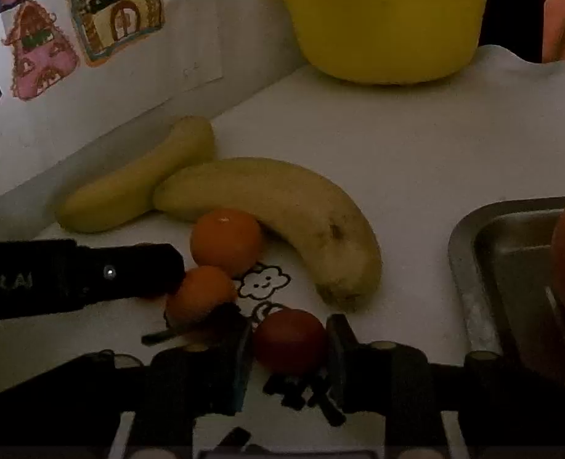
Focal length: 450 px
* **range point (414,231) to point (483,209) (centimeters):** 3.7
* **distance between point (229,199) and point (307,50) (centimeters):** 23.1
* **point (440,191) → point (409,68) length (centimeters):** 15.1
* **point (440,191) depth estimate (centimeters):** 24.7
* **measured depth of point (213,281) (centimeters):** 17.6
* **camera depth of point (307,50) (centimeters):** 39.2
